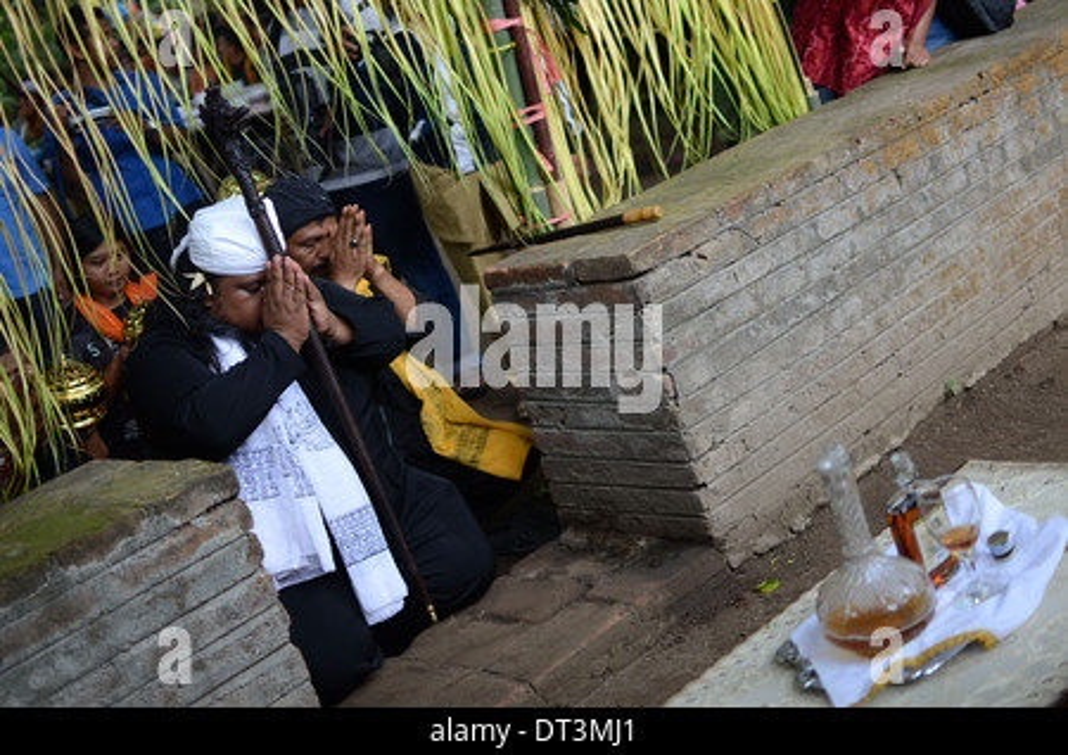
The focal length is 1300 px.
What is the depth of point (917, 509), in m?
2.861
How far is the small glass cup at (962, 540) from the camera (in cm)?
279.1
